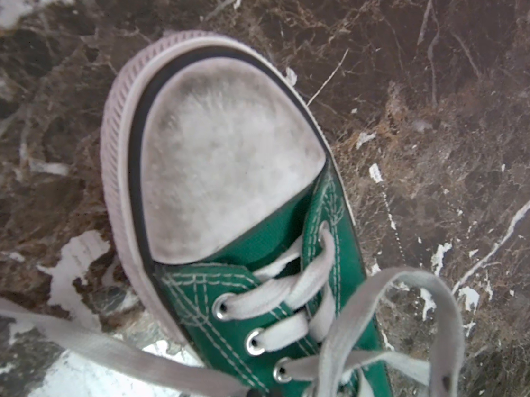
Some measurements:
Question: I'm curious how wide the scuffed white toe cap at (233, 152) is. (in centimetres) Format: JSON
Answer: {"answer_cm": 5.6}

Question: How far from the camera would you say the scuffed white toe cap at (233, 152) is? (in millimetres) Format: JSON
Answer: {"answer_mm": 95}

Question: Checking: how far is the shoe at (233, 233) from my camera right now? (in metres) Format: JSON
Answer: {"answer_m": 0.099}

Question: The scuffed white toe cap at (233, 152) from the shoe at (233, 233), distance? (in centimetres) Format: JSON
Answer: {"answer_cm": 2.3}

